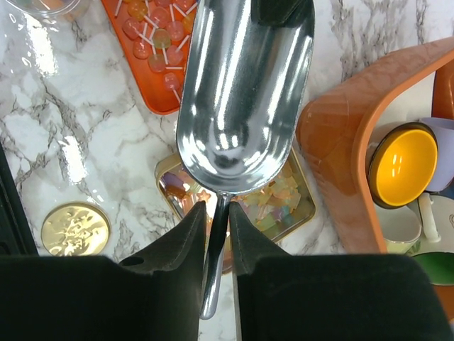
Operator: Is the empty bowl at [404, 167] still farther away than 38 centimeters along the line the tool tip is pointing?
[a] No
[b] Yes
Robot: [a]
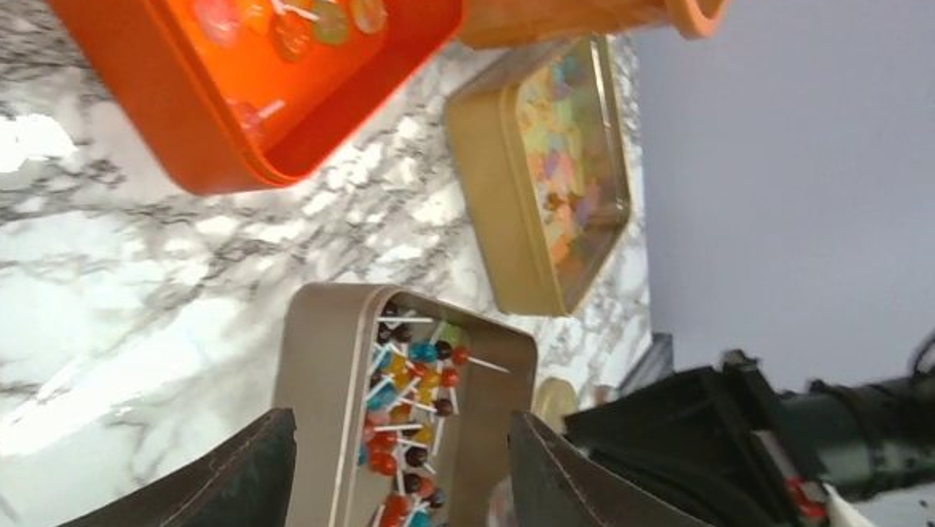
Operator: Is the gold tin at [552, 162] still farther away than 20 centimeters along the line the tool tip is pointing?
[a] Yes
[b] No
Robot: [a]
